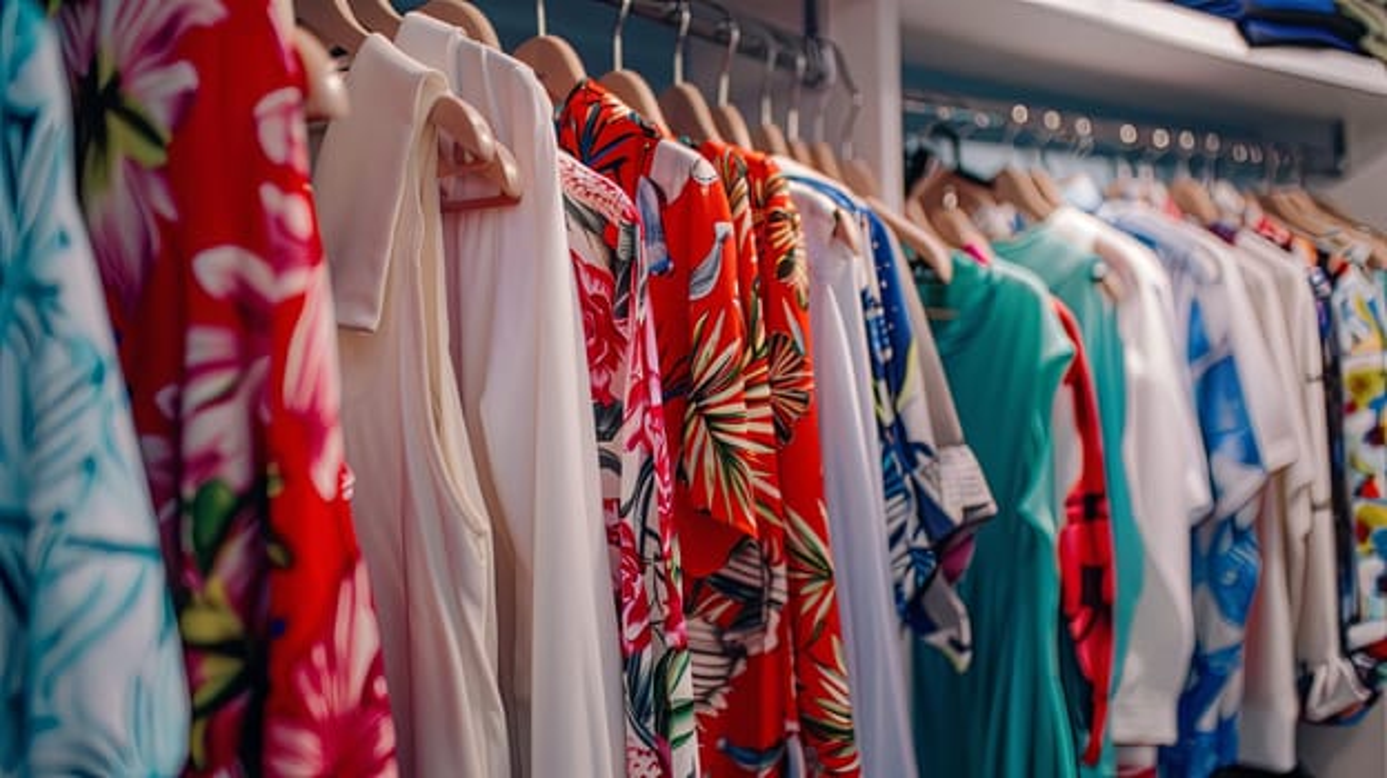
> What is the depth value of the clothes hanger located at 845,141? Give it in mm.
About 2376 millimeters.
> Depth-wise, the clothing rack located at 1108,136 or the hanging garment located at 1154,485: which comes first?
The hanging garment.
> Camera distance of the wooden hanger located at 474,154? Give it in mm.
About 1692 millimeters.
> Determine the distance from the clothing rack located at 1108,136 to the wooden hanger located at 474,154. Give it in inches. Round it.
About 57 inches.
